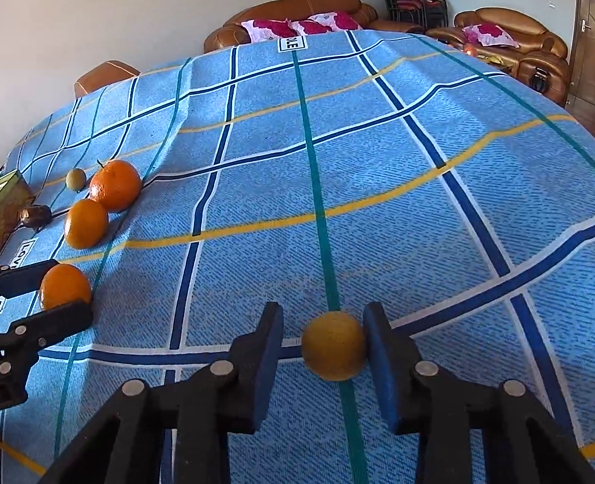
measured depth of the spot at (317, 290) - 14.2 cm
measured depth of the spot at (405, 3) - 258.4 cm
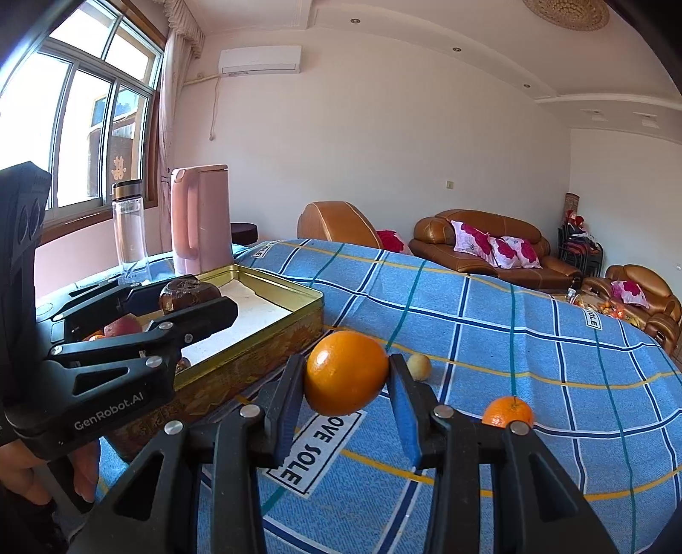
measured depth of the spot at (211, 229) - 45.3 cm
measured depth of the spot at (420, 416) - 7.2 cm
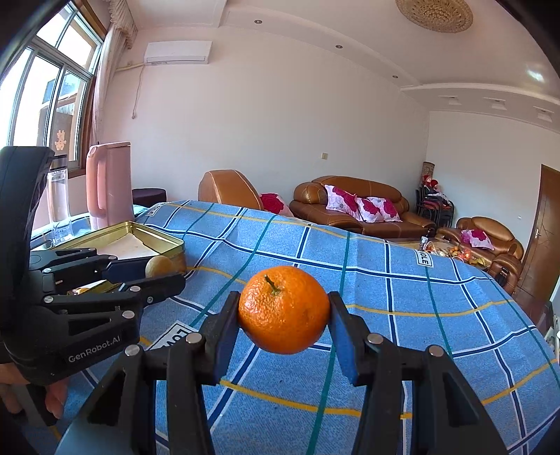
measured depth of the spot at (183, 292) - 26.9 cm
measured depth of the spot at (361, 132) - 285.5 cm
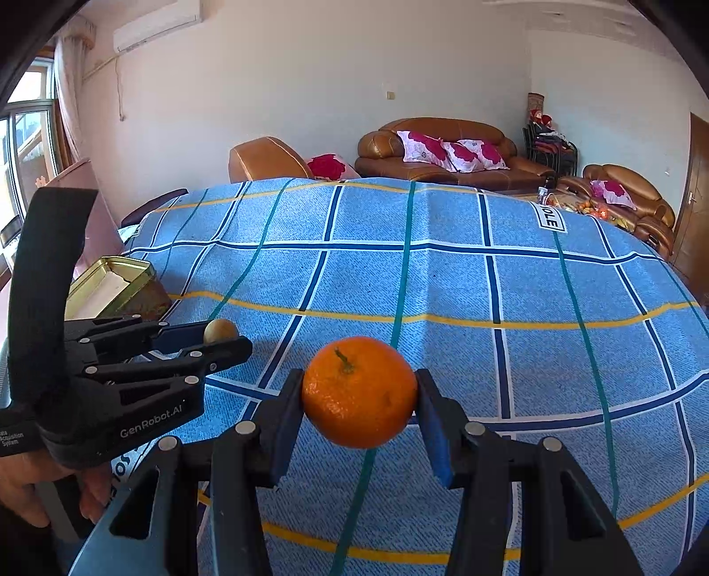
measured depth of the spot at (437, 432) - 7.5 cm
measured depth of the spot at (304, 496) - 11.3 cm
